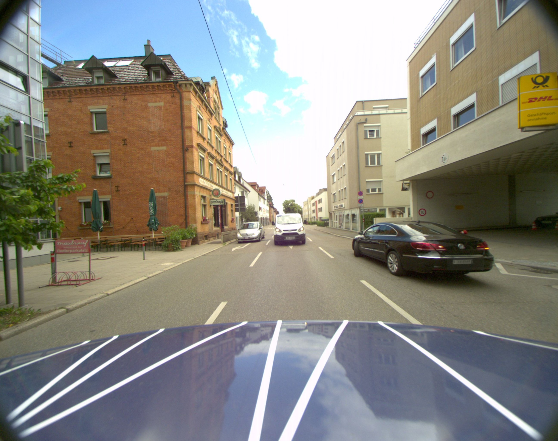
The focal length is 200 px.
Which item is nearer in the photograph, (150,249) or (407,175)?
(150,249)

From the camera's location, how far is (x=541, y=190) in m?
14.4

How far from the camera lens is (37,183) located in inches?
147

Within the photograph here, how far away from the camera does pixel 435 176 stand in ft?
42.8

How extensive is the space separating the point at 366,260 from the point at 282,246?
5.39 meters

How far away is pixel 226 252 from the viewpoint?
11107 millimetres

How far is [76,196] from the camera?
3994 millimetres

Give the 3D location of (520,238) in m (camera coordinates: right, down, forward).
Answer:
(12.39, 0.84, 10.12)

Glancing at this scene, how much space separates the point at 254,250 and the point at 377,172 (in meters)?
15.3

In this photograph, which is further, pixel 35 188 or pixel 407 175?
pixel 407 175

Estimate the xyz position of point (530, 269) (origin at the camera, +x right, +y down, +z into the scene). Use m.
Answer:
(7.30, 1.35, 5.70)

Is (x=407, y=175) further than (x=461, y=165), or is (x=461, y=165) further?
(x=407, y=175)

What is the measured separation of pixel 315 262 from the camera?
7766mm

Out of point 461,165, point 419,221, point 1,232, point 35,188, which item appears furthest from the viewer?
point 419,221

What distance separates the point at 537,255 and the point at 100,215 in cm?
2115

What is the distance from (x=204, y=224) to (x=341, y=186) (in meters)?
17.6

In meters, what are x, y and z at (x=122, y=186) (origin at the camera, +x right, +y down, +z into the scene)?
(-11.28, -2.55, 14.01)

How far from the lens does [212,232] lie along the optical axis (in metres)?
16.7

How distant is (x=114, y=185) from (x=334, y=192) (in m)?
24.8

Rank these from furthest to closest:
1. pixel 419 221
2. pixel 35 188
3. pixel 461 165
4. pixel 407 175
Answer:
1. pixel 419 221
2. pixel 407 175
3. pixel 461 165
4. pixel 35 188

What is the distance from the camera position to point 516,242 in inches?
363

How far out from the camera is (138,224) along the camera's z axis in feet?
46.1

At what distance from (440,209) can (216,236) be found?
59.2ft
